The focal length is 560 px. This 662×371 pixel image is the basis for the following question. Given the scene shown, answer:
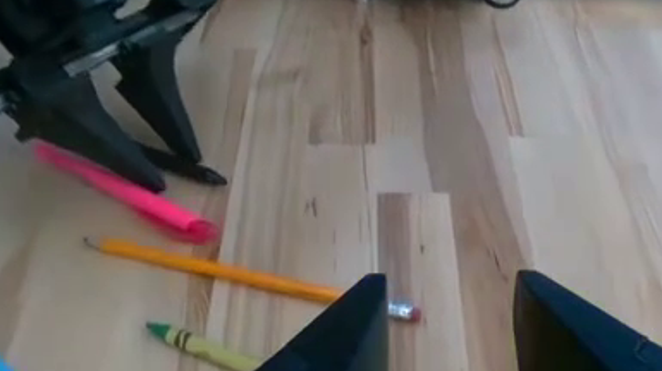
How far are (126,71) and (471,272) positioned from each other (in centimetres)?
23.4

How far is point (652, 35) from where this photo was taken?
0.44 m

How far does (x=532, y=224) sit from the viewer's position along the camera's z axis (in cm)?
32.5

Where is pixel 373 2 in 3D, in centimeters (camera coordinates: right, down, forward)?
(3.8, -15.4, 47.5)

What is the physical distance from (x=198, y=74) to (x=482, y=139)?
0.21 metres

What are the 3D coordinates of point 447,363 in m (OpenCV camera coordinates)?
(0.059, 0.090, 0.275)

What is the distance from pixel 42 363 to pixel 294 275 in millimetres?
129

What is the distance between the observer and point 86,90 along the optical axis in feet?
1.03

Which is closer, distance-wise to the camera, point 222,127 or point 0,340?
point 0,340

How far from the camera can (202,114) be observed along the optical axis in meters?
0.40

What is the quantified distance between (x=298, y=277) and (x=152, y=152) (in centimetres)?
13.1

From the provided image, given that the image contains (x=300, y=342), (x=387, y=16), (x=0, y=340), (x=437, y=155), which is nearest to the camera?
(x=300, y=342)

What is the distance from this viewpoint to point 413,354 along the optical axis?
0.28 m

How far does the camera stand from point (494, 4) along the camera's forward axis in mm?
462

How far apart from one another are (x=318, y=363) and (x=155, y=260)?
0.27 metres

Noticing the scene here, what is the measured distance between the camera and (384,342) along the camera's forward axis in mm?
90

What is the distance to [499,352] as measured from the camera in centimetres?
27.6

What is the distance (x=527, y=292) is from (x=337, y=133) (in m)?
0.29

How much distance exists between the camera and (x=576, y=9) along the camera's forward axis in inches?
18.25

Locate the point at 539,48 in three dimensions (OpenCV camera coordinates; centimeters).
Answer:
(16.5, -10.9, 43.1)

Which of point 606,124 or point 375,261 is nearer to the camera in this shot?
point 375,261

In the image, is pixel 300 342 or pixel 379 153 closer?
pixel 300 342

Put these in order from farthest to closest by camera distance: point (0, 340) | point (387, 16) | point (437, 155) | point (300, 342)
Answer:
1. point (387, 16)
2. point (437, 155)
3. point (0, 340)
4. point (300, 342)
